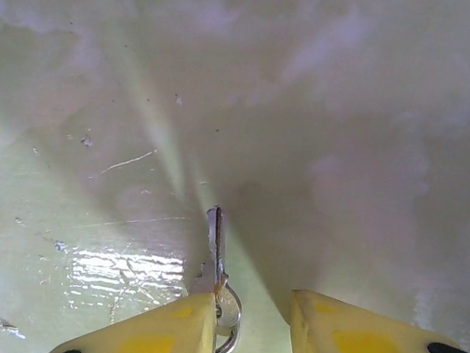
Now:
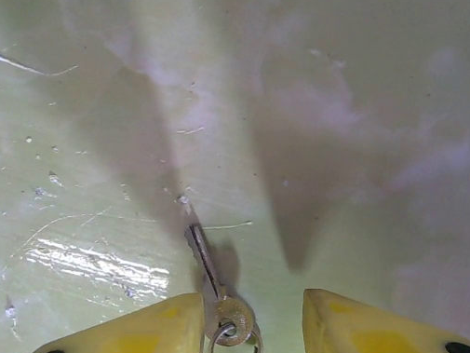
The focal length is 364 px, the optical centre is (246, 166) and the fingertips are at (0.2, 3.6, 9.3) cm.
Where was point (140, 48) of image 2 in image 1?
[14, 2]
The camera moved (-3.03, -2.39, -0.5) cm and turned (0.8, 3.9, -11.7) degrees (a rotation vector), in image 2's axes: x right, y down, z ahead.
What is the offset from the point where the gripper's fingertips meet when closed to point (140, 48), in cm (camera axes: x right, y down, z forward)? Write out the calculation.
Match in image 1: (14, 2)
Lens distortion: small
With the camera's turn undone = (14, 2) rotated by (-0.8, -3.9, 11.7) degrees = (19, -47)
Parallax in x = 19 - 140 = -121 px
Pixels from centre = 19 - 246 = -227 px
Depth = (focal length × move right - pixels from centre × move ahead) / parallax = (364 × (-3.03) - (-227) × (-0.5)) / (-121) = (-1102.92 - 113.5) / (-121) = -1216.42 / (-121) = 10.1 cm
Right of the camera = (x - centre x) × depth / focal length = (140 - 246) × 10.1 / 364 = -2.9 cm
Down from the camera = (y - centre y) × depth / focal length = (48 - 166) × 10.1 / 364 = -3.3 cm
From the fingertips = (right, down, depth) - fingertips = (-2.9, -3.3, 10.1) - (0.2, 3.6, 9.3) = (-3.1, -6.9, 0.8) cm
Between the fingers? no
